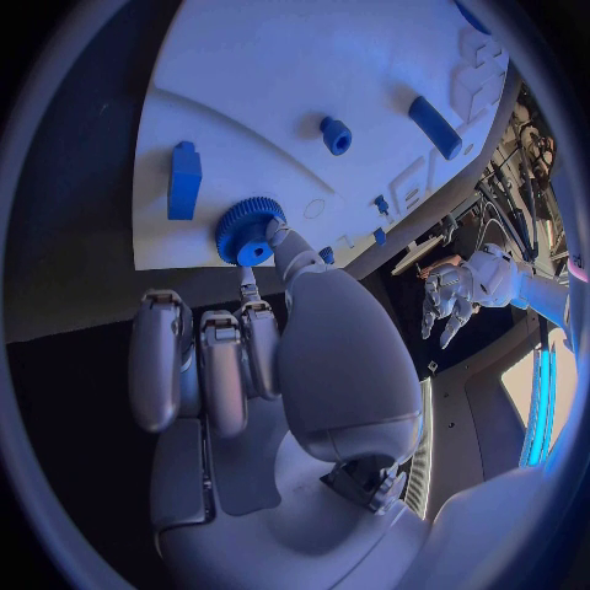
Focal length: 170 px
What's the distance to the surface at (x=315, y=198) from the camera position, in centimetres?
About 13.6cm.

how far apart the surface at (x=220, y=157) and the surface at (x=197, y=248)
Measure in centimetres.
About 7.2cm apart.

What's the depth to the surface at (x=339, y=177), in centimetres?
Around 11.1cm.

Say which is more distant from the camera: the surface at (x=368, y=213) or the surface at (x=386, y=228).
The surface at (x=386, y=228) is deeper.

